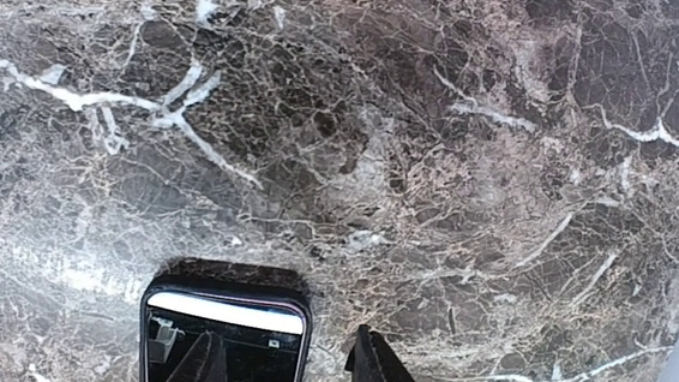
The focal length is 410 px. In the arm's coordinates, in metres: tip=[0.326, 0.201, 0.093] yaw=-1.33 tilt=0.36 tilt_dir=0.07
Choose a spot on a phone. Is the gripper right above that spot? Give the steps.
Phone: pixel (250, 304)
Spot straight below the gripper: (278, 247)
Gap right in the picture ≈ -0.013 m
Gap up in the picture ≈ -0.022 m
Picture right, in the arm's axes = (cos(yaw), sin(yaw)) = (cos(-1.33), sin(-1.33)) = (0.238, -0.971)
Picture up, in the arm's axes = (-sin(yaw), cos(yaw)) = (0.971, 0.238)
Move = gap right × picture right + gap up × picture up = -0.013 × (0.238, -0.971) + (-0.022) × (0.971, 0.238) = (-0.024, 0.007) m
Target = tip + move = (0.326, 0.201) + (-0.024, 0.007) = (0.302, 0.208) m
Length of the move = √((-0.024)² + 0.007²) = 0.025 m
Lined up (within 0.02 m)? 0.025 ≥ 0.02, so no
